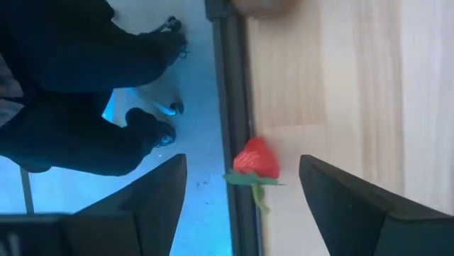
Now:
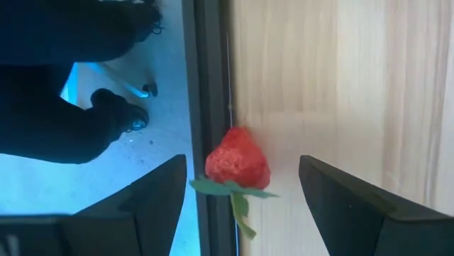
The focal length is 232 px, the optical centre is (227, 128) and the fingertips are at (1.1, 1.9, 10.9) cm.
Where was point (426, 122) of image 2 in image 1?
[392, 130]
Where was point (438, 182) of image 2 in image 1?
[405, 177]
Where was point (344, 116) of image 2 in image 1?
[332, 128]
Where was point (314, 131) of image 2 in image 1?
[311, 140]
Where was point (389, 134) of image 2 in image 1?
[366, 139]
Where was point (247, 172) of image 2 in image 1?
[263, 167]
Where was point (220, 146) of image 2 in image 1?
[244, 151]
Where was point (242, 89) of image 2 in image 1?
[258, 110]
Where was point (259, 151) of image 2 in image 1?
[271, 154]
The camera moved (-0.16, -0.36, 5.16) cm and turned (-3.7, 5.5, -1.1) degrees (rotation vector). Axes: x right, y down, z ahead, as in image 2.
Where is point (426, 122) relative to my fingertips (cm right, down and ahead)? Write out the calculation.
In image 1: (392, 130)
Lens distortion: small
With the camera's turn undone = (392, 130) rotated by (3.7, -5.5, 1.1) degrees = (361, 118)
Disparity in x = 361 − 426 = -65 px
Pixels from centre = 361 − 227 = 134 px
Depth = (focal length × move right − pixels from centre × move ahead) ÷ disparity = (232 × (-0.16) − 134 × 5.16) ÷ (-65) = (-37.12 − 691.44) ÷ (-65) = -728.56 ÷ (-65) = 11.2 cm
Right of the camera ≈ 9.8 cm
Down from the camera ≈ -0.3 cm
Offset = (right, down, depth) − fingertips = (9.8, -0.3, 11.2) − (1.1, 1.9, 10.9) = (8.7, -2.2, 0.3) cm
Would closing now pinch that exact spot? no
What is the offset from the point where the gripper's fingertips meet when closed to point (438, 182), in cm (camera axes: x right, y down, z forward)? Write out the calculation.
In image 1: (405, 177)
Lens distortion: small
With the camera's turn undone = (405, 177) rotated by (3.7, -5.5, 1.1) degrees = (369, 162)
Disparity in x = 369 − 438 = -69 px
Pixels from centre = 369 − 227 = 142 px
Depth = (focal length × move right − pixels from centre × move ahead) ÷ disparity = (232 × (-0.16) − 142 × 5.16) ÷ (-69) = (-37.12 − 732.72) ÷ (-69) = -769.84 ÷ (-69) = 11.2 cm
Right of the camera = (x − centre x) × depth ÷ focal length = (438 − 227) × 11.2 ÷ 232 = 10.2 cm
Down from the camera = (y − centre y) × depth ÷ focal length = (182 − 128) × 11.2 ÷ 232 = 2.6 cm
Offset = (right, down, depth) − fingertips = (10.2, 2.6, 11.2) − (1.1, 1.9, 10.9) = (9.1, 0.7, 0.3) cm
Would closing now pinch that exact spot? no
